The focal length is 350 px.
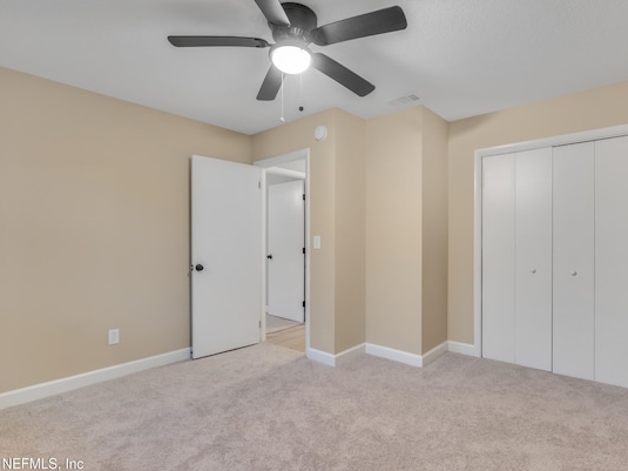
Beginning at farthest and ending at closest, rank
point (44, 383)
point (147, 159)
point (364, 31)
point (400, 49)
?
point (147, 159), point (44, 383), point (400, 49), point (364, 31)

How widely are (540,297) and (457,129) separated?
5.88 feet

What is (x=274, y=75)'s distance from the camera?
6.90 feet

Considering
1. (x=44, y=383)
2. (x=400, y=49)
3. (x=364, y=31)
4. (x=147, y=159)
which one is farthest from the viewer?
(x=147, y=159)

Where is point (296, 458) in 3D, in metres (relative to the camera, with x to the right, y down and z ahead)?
(-0.09, 1.20, 1.90)

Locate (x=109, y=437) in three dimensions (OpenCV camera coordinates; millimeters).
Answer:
(-1198, 1191, 2149)

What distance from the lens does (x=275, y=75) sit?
2102mm

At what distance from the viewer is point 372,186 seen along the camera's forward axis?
3551 millimetres

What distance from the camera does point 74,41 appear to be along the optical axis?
225 cm

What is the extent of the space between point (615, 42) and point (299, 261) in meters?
3.89

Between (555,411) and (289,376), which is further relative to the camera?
(289,376)

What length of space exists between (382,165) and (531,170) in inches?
52.9

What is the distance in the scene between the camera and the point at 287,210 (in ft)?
16.9

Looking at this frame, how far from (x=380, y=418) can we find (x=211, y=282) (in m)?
2.13

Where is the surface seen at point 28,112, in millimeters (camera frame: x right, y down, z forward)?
(-2078, -902, 2696)

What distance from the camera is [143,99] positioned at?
313 centimetres

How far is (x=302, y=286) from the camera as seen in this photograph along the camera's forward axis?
4.97 meters

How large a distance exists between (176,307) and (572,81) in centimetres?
390

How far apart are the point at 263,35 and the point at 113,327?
102 inches

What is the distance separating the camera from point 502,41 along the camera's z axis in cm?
211

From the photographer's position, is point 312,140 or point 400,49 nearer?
point 400,49

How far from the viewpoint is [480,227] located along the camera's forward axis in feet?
11.1

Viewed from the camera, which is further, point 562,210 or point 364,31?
point 562,210
